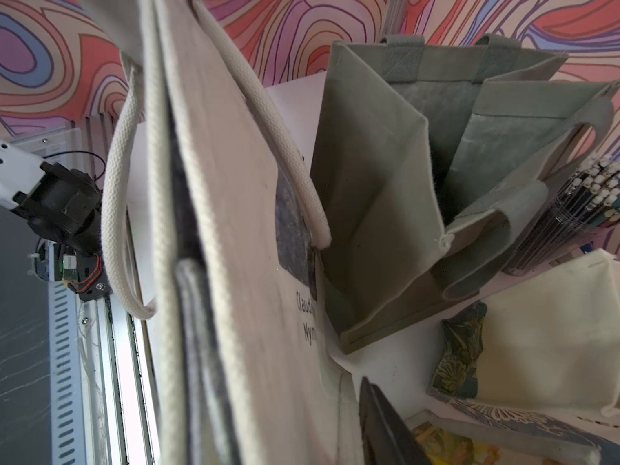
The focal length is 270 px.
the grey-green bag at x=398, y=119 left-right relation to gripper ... right
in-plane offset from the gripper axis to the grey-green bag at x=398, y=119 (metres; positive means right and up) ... 0.073, 0.074
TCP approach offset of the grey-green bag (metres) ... 0.172
